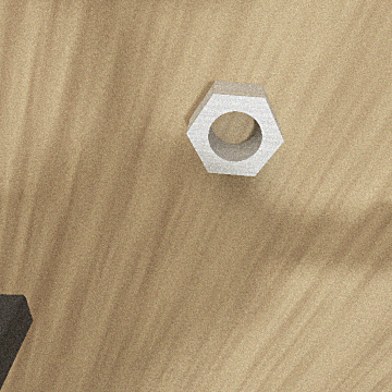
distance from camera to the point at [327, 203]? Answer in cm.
It's 14.9 centimeters away.
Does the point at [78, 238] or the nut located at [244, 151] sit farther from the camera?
The point at [78, 238] is more distant.
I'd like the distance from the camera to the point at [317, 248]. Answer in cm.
Roughly 16.0 centimeters from the viewpoint.
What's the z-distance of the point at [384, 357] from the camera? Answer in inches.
It's about 7.5 inches away.
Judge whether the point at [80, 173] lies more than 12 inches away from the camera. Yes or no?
No.
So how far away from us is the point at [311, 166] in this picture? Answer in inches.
Approximately 5.6 inches.
